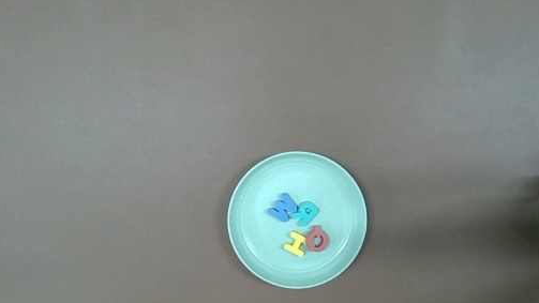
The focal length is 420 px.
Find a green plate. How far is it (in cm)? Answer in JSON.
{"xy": [343, 252], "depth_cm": 61.2}
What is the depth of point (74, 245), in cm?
62.2
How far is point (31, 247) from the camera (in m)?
0.621
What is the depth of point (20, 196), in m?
0.613
